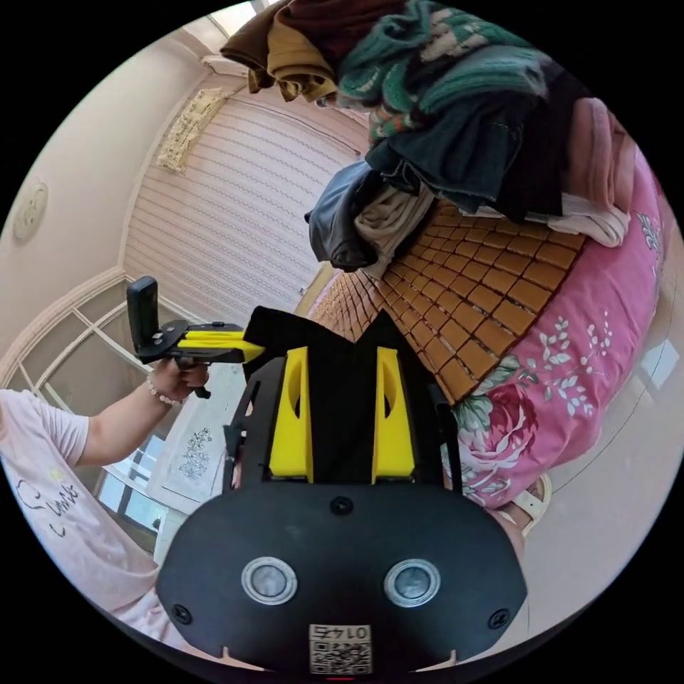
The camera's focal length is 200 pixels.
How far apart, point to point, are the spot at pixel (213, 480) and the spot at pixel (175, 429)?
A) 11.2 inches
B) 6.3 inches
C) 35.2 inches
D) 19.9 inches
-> D)
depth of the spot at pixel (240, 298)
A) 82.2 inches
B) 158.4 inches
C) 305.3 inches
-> A)
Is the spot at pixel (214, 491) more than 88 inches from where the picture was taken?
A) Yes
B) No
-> B)
